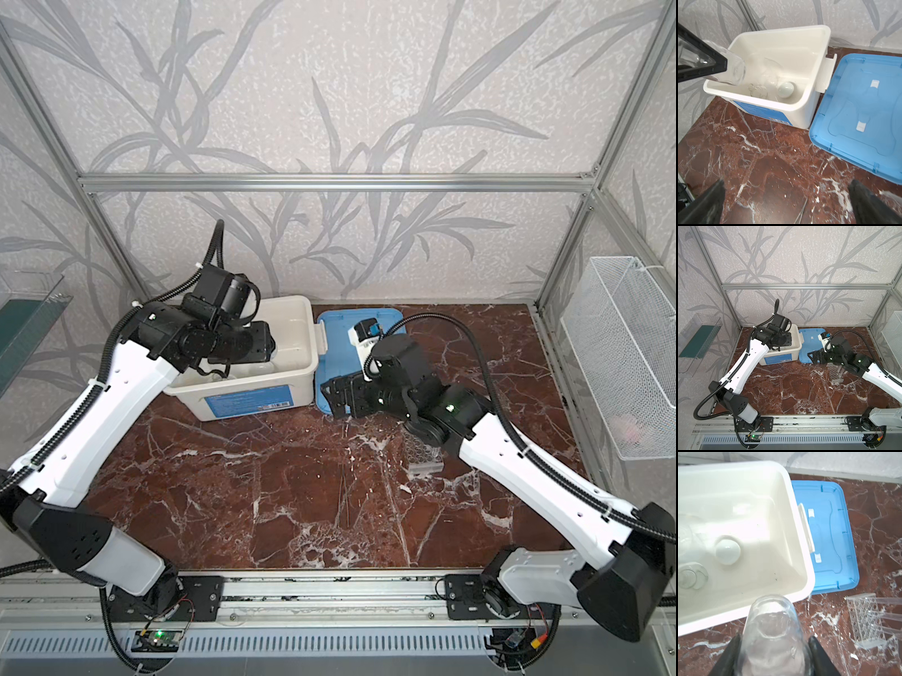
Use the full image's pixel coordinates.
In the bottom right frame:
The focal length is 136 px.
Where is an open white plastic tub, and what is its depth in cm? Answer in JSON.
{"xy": [800, 564], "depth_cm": 24.8}
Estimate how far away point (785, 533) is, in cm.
28.5
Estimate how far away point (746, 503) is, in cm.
31.6
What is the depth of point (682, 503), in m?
0.272
